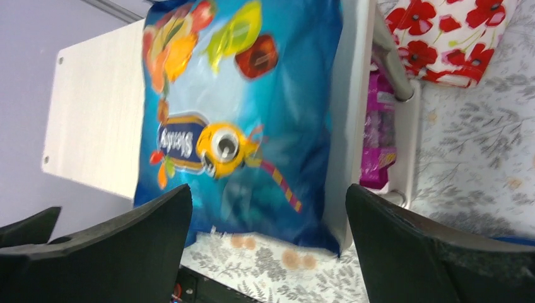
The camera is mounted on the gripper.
**Question:** Does the red floral packet near <446, 31> appear somewhere other than right of the photo's centre?
[1] no
[2] yes
**Answer:** [1]

**Question:** To centre the silver post near <385, 56> in the photo, should the camera be panned right or left?
[1] left
[2] right
**Answer:** [2]

